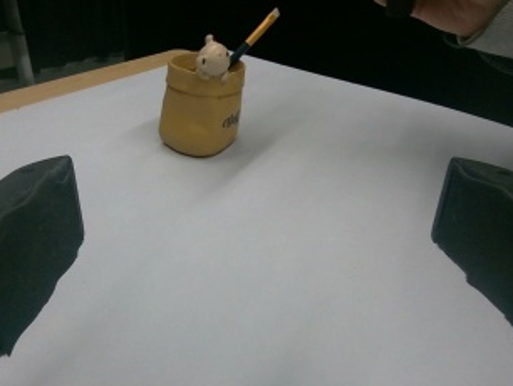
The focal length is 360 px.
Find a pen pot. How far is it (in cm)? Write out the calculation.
Pixel: (200, 113)
Endpoints: (163, 99), (239, 111)
Size in pixels = √((239 - 163)² + (111 - 99)²) = 77 px
Physical size ≈ 7.1 cm
Depth = focal length · physical size / size in pixels = 360 · 7.1 / 77 = 33.2 cm
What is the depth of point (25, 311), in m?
0.07
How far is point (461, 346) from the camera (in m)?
0.20
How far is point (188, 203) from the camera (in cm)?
28.6
